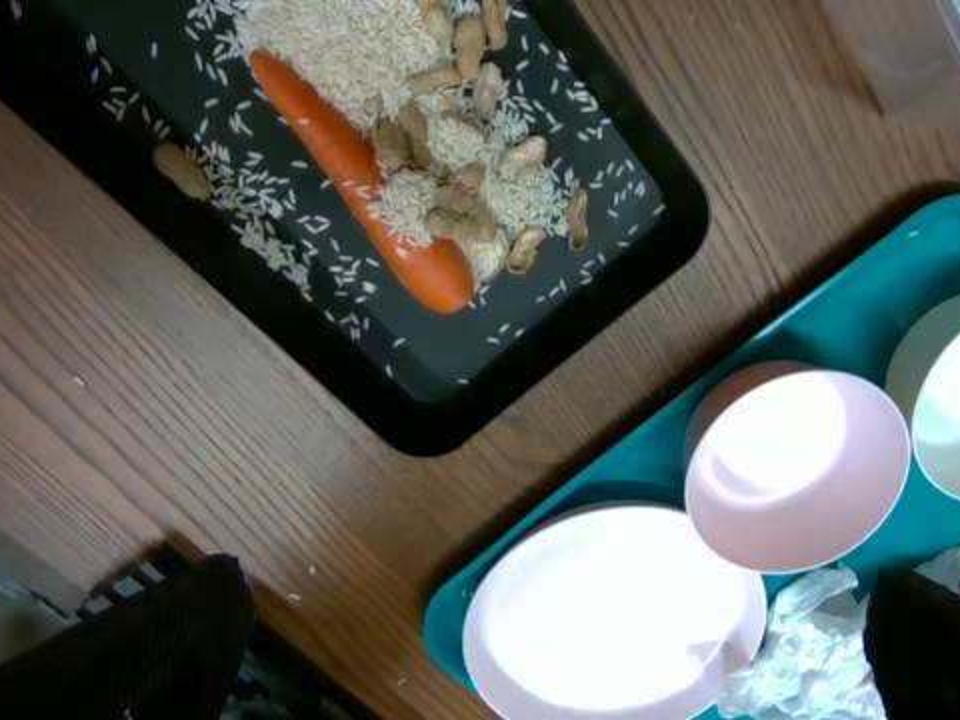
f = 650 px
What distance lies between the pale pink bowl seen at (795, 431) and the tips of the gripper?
29.9cm

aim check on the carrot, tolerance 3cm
No

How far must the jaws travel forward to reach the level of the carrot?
20.8cm

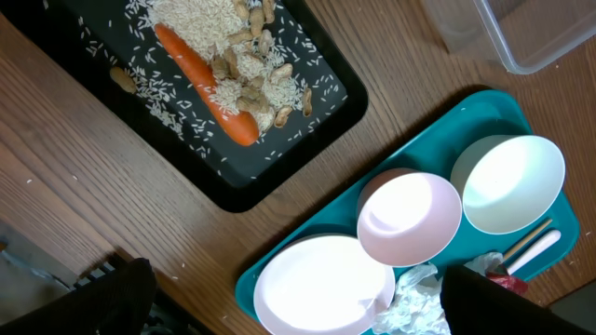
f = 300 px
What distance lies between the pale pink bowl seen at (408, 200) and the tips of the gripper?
29.9cm

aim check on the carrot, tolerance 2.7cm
No

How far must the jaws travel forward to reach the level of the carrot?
20.8cm

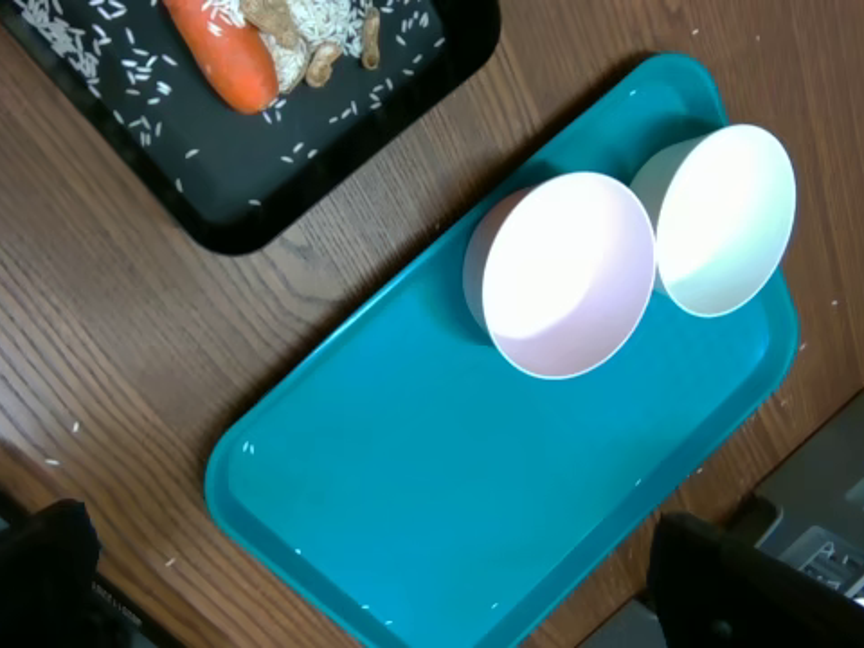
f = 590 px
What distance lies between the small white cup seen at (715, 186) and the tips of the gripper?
39.2cm

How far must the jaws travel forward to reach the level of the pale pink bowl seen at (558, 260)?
27.9cm

